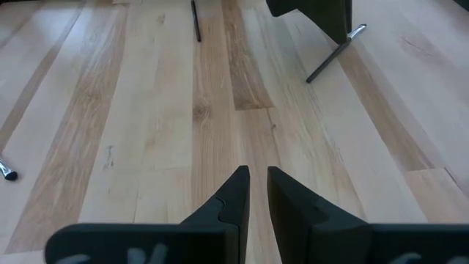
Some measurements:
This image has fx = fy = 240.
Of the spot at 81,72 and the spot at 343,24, the spot at 81,72 is lower.
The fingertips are 8.3 centimetres off the table.
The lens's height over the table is 18.2 centimetres.
